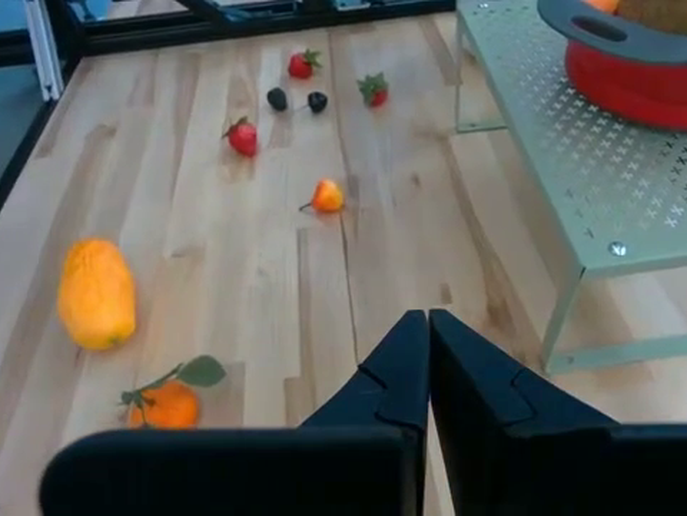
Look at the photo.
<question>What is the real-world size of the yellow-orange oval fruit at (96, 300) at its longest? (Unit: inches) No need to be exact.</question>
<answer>Estimated 4 inches.</answer>
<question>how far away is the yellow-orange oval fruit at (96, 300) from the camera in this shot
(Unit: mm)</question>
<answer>Depth: 366 millimetres.</answer>
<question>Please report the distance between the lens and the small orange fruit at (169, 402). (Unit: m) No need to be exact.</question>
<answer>0.32 metres.</answer>
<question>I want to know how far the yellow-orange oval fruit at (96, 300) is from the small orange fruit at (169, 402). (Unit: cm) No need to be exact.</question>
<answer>About 11 centimetres, straight-line.</answer>
